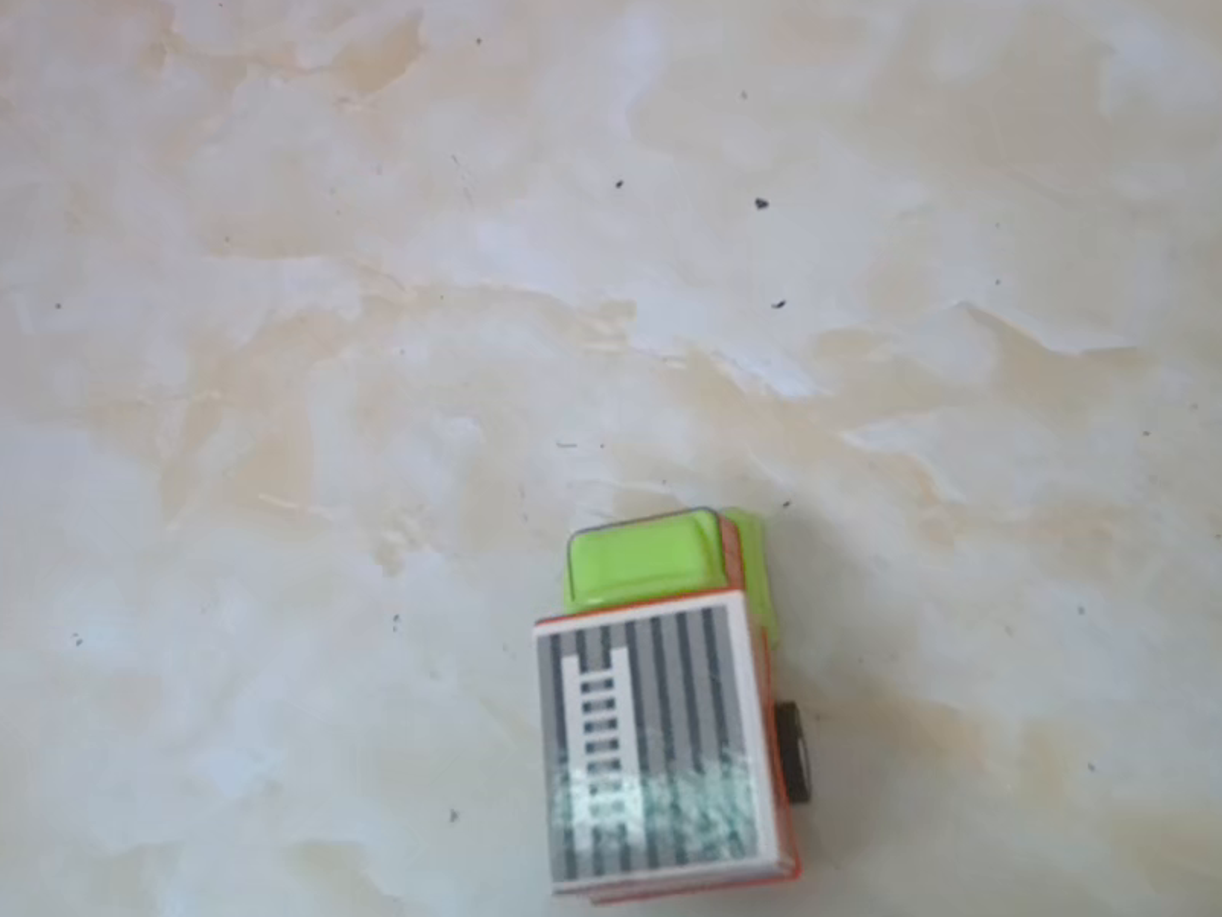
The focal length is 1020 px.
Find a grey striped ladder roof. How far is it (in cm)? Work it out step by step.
Position in the image: (663, 721)
Endpoints: (541, 717), (774, 693)
Apparent size = sqrt((774 - 541)^2 + (717 - 693)^2) = 234 px
Physical size: about 2.7 cm
Depth = focal length * physical size / apparent size = 1020 * 2.7 / 234 = 11.8 cm
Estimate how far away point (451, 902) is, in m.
0.15
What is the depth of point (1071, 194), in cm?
16.6
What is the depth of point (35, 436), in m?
0.19
